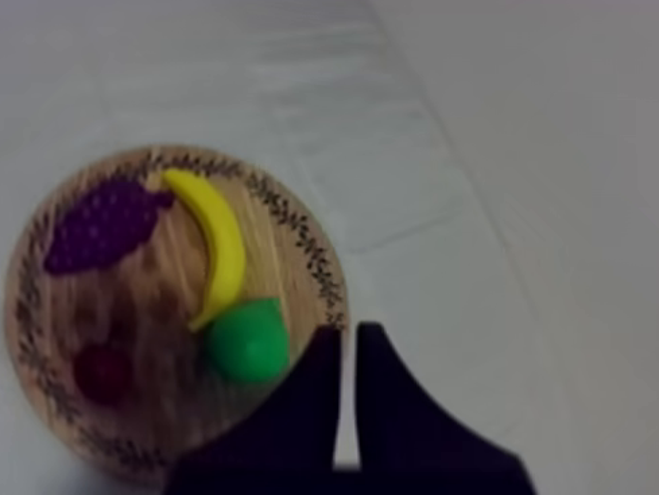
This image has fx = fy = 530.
(1) Not the length, the width: how wide is the pear, in metres? A rough figure will do. Just the number.
Solution: 0.06
(2) Which sits further from the lens, the banana or the small red fruit?
Solution: banana
